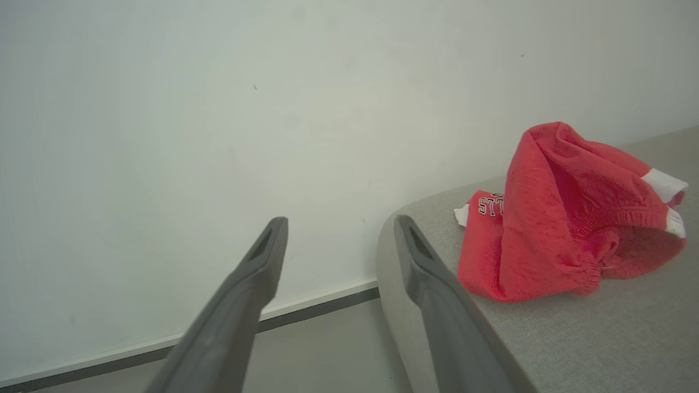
The z-distance from the camera to the surface at (354, 196) is 24.5 inches.
Relative to the camera, the surface at (364, 150) sits at a depth of 22.9 inches.
A straight line from the surface at (204, 153) to the surface at (554, 380) would be 24.1 inches long.
Checking the surface at (204, 153) against the surface at (568, 373), the farther from the camera turns out to be the surface at (204, 153).
The surface at (302, 312) appears at a camera distance of 28.6 inches.
Seen from the camera, the surface at (554, 380) lies at a depth of 8.2 inches.
The distance from the surface at (364, 150) to the surface at (354, 196) is 4.2 inches.
